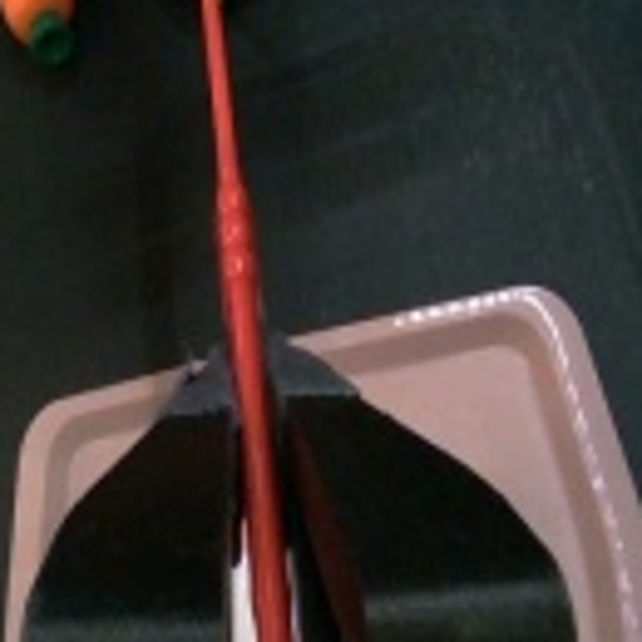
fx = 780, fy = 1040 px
In three-dimensional space, how far apart are the surface at column 481, row 496 and the surface at column 471, row 37? (Unit: centimeters) 27.7 cm
the surface at column 481, row 496 or the surface at column 66, row 17 nearer to camera the surface at column 481, row 496
Let me check the distance from the surface at column 476, row 609 to the surface at column 496, row 37. (Unit: centimeters) 29.3 cm
